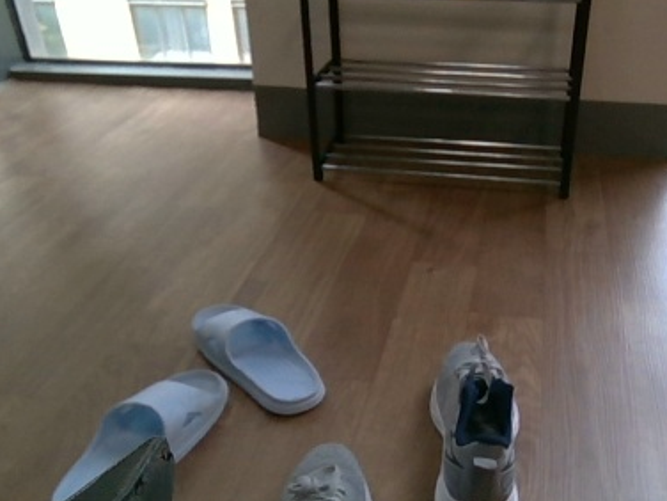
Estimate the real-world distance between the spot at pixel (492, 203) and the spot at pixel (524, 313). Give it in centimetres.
Estimated: 38.6 centimetres.

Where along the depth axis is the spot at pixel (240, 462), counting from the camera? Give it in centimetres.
I'd estimate 80.0 centimetres.

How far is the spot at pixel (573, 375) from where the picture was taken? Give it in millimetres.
881 millimetres or so.

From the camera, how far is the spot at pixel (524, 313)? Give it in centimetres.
It's 101.4 centimetres away.

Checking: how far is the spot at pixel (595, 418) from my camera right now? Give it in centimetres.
Maybe 80.9 centimetres.

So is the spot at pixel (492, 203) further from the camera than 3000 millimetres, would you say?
No

